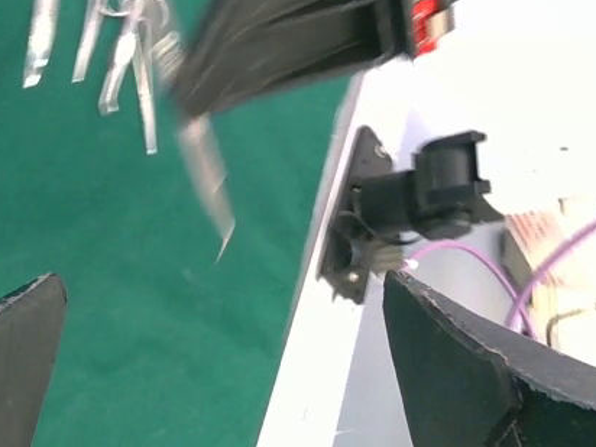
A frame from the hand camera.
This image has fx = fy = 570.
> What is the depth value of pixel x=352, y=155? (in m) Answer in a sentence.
Pixel x=352, y=155 sits 0.607m from the camera.
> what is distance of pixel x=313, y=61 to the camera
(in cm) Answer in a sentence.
Pixel x=313, y=61 appears at a camera distance of 20.3cm.
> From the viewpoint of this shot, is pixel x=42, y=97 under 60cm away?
Yes.
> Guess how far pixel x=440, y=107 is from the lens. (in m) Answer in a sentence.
From the viewpoint of this photo, pixel x=440, y=107 is 0.846m away.
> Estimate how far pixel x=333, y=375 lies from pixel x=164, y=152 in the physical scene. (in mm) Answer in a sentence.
The actual distance between pixel x=164, y=152 and pixel x=333, y=375 is close to 263mm.
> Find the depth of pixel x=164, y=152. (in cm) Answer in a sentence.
From the viewpoint of this photo, pixel x=164, y=152 is 39.6cm away.
